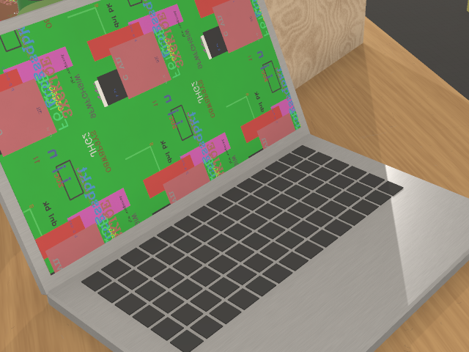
When you look at this photo, can you tell me which of the two, point (361, 312) or point (443, 61), is positioned farther away from the camera that took it?

point (443, 61)

distance camera point (211, 253)
Use inches. Digits only.

24

What's the distance to the laptop located at (203, 188) from the camera position, in inches? Digits only.

27

How far does point (260, 336) lie from the point of view of this shot, in inches? Digits only.

21

How far does point (134, 81) lie from the point of view of this shot, in inches? Digits only.

25

What depth does the camera see point (421, 227) at, in inches? Digits only.

25

how far away is the laptop located at (203, 188) from point (361, 312)
Use inches. Digits only.

7

